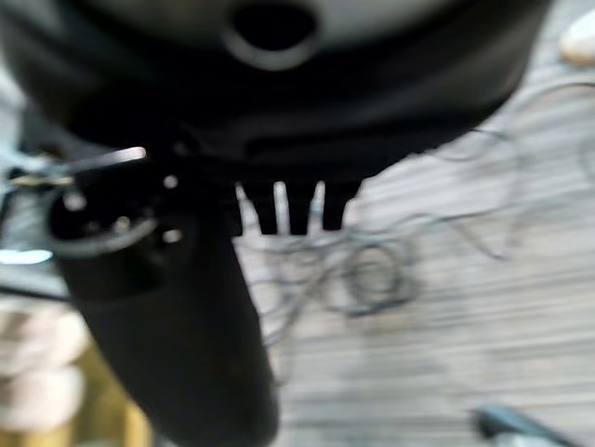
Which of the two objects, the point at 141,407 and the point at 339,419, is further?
the point at 339,419

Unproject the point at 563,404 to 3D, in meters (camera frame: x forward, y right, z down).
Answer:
(0.418, 0.409, 0.264)

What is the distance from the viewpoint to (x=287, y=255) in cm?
70.4

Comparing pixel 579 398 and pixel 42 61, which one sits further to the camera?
pixel 579 398

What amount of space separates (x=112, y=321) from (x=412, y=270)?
1.920ft

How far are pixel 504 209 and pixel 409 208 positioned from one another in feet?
0.570

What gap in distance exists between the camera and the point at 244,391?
8.9 centimetres

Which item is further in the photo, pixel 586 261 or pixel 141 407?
pixel 586 261

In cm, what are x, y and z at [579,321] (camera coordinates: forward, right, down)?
(44.3, 45.5, 14.3)

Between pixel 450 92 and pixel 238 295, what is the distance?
0.068 meters

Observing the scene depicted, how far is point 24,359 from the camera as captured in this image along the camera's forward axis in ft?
1.549

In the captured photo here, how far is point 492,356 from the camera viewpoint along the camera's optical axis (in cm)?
47.6

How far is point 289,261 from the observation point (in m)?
0.696

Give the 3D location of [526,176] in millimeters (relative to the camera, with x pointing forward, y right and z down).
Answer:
(550, 453, -113)

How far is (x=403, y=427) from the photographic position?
0.500m

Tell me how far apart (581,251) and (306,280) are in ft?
1.679

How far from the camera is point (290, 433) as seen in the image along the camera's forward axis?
0.570 meters

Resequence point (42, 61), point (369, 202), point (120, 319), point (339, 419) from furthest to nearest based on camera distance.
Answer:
point (369, 202) → point (339, 419) → point (120, 319) → point (42, 61)

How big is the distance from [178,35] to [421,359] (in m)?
0.599

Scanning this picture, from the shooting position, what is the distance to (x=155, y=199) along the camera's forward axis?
6.6 centimetres

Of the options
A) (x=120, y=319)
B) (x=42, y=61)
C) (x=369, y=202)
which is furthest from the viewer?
(x=369, y=202)

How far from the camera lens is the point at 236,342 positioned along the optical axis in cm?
8.1

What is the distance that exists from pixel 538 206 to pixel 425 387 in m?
0.400
